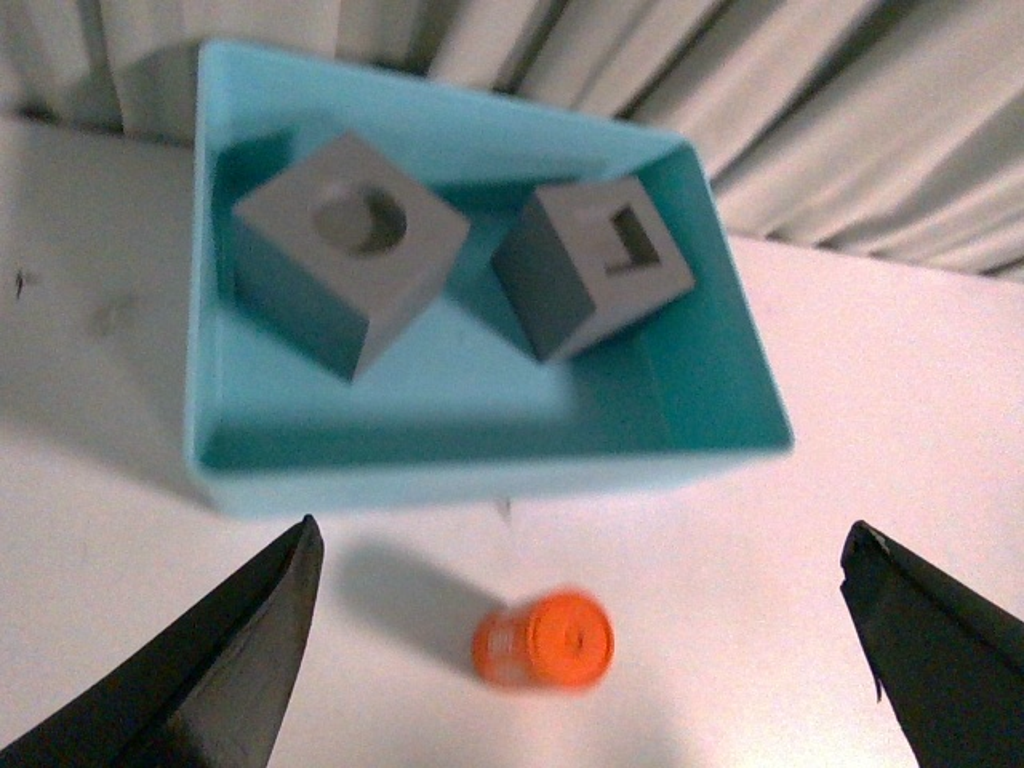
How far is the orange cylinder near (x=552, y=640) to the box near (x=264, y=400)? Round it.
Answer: Approx. 20 cm
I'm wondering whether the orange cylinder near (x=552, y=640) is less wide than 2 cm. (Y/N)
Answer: N
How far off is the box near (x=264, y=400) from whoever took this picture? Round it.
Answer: Approx. 36 cm
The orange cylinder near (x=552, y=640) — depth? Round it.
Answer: Approx. 28 cm
